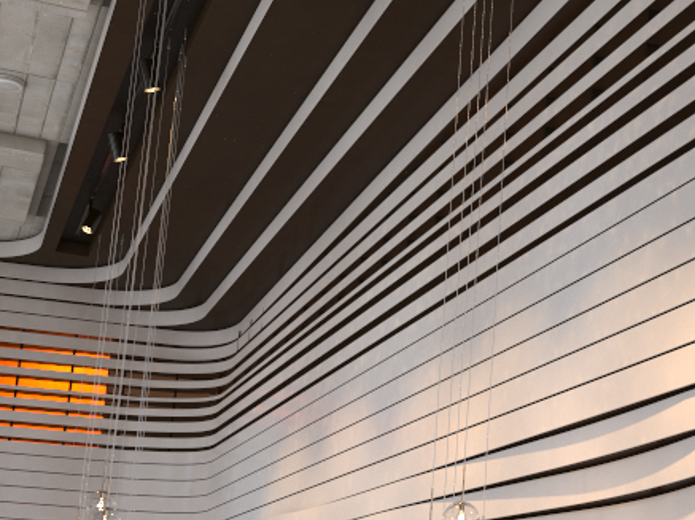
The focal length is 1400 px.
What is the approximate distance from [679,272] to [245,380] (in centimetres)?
909

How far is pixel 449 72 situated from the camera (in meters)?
9.02

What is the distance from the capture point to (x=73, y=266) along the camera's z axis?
1625cm

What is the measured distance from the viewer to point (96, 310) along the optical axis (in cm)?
1641

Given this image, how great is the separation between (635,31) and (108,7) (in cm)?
453

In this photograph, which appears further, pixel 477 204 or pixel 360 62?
pixel 360 62

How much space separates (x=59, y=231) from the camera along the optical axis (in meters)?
15.0

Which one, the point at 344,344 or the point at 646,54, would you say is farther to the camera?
the point at 344,344

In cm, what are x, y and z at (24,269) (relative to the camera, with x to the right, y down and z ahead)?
(-367, 12, 1628)

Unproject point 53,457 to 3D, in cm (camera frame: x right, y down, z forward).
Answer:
(-331, 223, 1593)

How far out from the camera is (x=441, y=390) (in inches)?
335

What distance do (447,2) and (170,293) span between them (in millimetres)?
8091

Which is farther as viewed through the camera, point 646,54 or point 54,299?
point 54,299

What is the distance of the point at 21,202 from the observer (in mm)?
14336

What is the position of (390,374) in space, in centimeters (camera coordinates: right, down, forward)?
(30, 79, 956)

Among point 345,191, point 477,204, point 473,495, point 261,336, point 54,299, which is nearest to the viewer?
point 473,495

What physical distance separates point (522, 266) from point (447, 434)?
1298 millimetres

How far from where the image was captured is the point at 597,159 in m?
6.88

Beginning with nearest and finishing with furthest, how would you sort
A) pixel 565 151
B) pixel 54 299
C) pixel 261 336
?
pixel 565 151 → pixel 261 336 → pixel 54 299

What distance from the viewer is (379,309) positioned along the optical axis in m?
10.1

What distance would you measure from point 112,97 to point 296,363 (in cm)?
274

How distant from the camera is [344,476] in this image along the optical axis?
10.3 metres

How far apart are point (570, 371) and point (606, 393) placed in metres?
0.44
